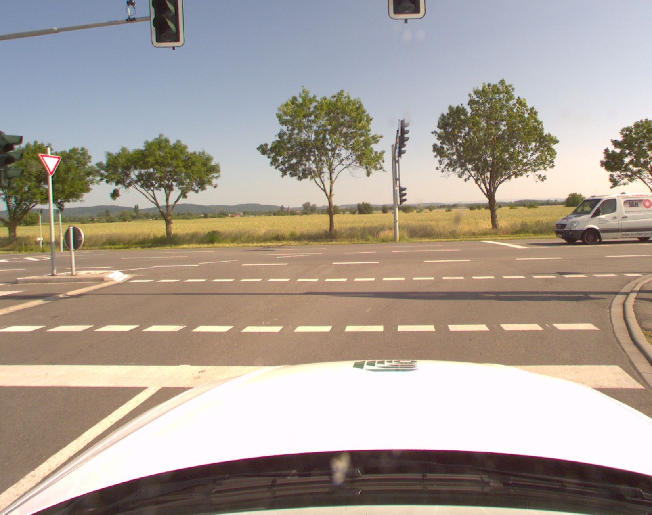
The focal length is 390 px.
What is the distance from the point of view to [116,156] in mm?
33418

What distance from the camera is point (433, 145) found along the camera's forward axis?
33222 mm

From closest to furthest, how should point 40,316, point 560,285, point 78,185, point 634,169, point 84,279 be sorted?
point 40,316 < point 560,285 < point 84,279 < point 634,169 < point 78,185

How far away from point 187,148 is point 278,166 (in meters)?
8.24

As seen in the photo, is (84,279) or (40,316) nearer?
(40,316)

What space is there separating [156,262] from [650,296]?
51.0 feet

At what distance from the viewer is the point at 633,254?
11735 mm

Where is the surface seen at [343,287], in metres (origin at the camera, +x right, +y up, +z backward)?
(0.42, -0.60, -8.35)

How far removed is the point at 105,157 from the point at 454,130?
29.0 m

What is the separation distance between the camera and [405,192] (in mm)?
24311

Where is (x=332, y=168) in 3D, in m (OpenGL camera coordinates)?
(0.77, 7.84, -34.32)

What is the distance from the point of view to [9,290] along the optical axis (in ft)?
32.1

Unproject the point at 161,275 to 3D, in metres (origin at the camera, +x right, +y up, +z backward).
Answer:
(-4.42, -0.41, -11.68)

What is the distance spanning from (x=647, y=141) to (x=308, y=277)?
3760cm

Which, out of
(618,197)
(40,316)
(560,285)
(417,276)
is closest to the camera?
(40,316)

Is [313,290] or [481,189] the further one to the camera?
[481,189]

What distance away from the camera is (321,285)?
876 cm

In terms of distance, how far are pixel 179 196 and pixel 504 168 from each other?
2859cm

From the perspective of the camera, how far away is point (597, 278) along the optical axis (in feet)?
26.1

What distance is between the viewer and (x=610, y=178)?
3248cm

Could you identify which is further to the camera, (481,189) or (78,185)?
(78,185)

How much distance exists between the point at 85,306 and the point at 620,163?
38.8m

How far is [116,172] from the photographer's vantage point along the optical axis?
33.4 m
